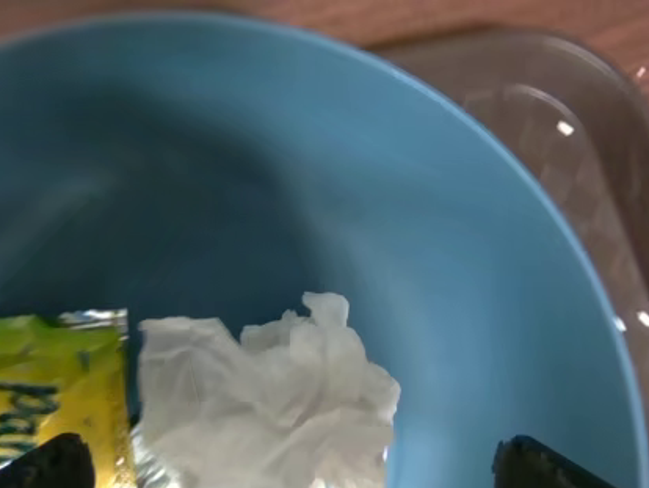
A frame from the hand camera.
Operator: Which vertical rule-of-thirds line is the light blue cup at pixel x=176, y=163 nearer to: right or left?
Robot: Left
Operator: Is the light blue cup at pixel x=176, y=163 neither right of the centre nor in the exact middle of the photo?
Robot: Yes
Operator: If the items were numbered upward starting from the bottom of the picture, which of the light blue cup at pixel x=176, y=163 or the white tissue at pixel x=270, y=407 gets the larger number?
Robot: The light blue cup
